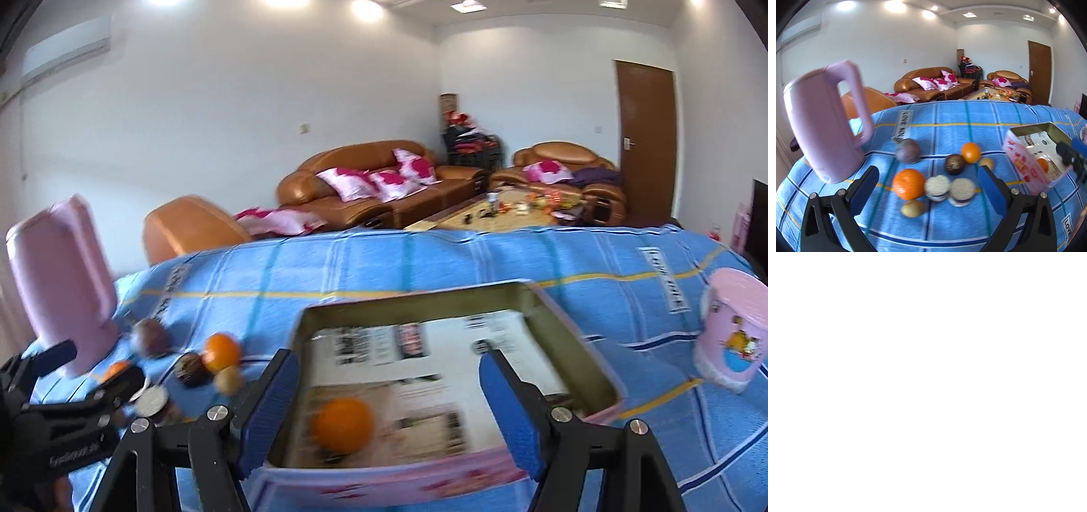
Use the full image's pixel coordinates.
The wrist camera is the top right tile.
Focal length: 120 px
[INFO] the purple passion fruit @ (908, 153) aperture needed: 0.04 m.
[INFO] farther from lens, the blue cloth @ (951, 124) or the purple passion fruit @ (908, 153): The blue cloth.
[INFO] the blue cloth @ (951, 124) to the purple passion fruit @ (908, 153) dist: 0.12 m.
